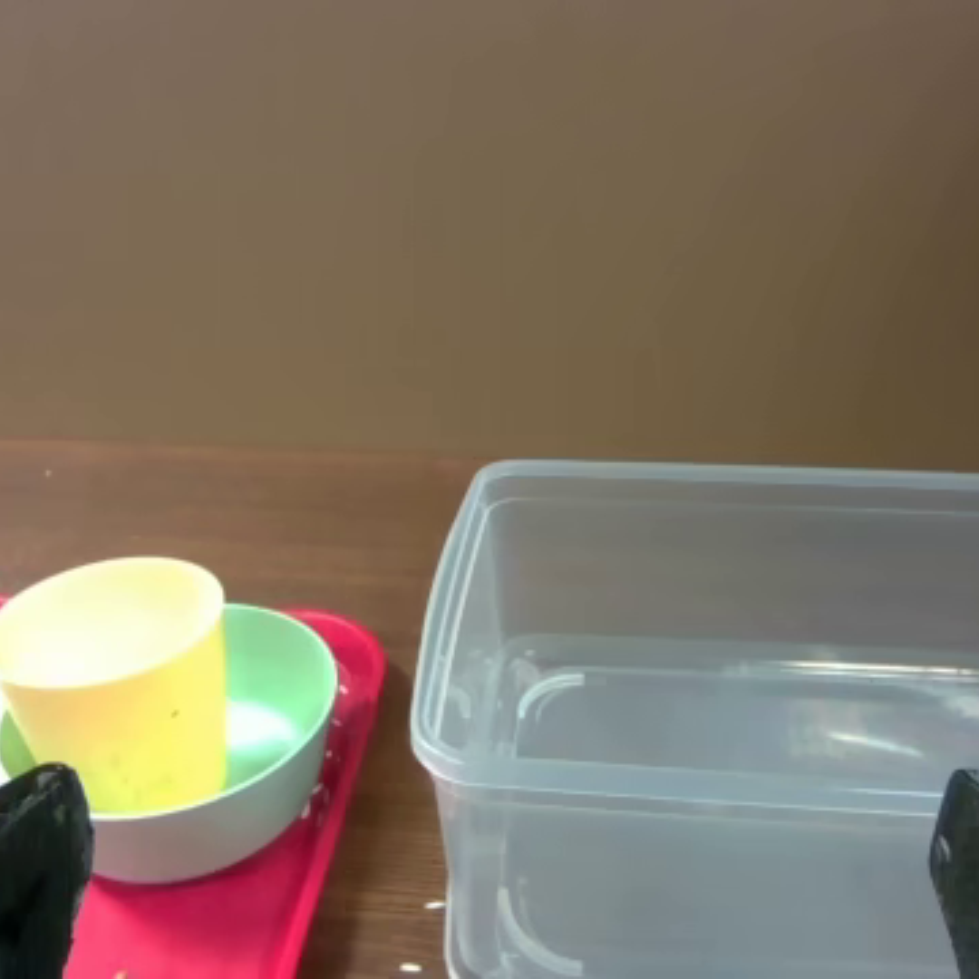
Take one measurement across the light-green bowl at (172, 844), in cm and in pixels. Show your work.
True span: about 10.6 cm
Opposite edges: (153, 883), (315, 631)
Apparent span = sqrt((315 - 153)^2 + (883 - 631)^2) = 300 px
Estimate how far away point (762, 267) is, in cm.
56.3
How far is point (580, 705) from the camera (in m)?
0.388
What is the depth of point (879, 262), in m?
0.553
